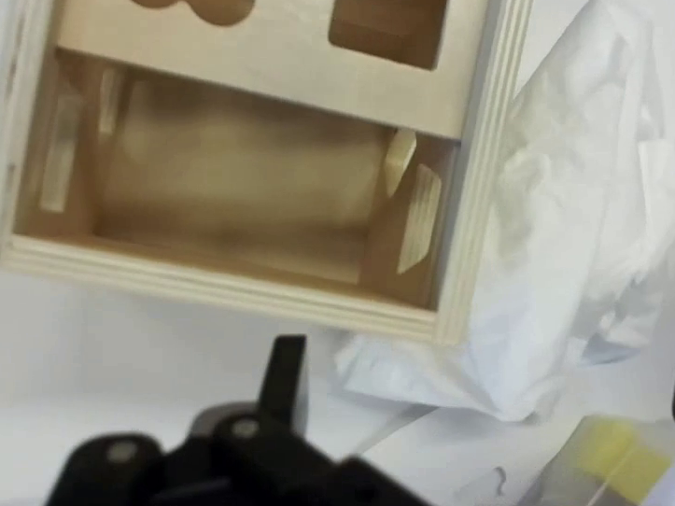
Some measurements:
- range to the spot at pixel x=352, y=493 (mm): 90
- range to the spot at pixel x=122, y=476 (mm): 101
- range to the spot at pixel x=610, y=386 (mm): 365
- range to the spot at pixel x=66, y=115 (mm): 222
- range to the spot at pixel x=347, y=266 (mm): 332
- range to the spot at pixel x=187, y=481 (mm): 111
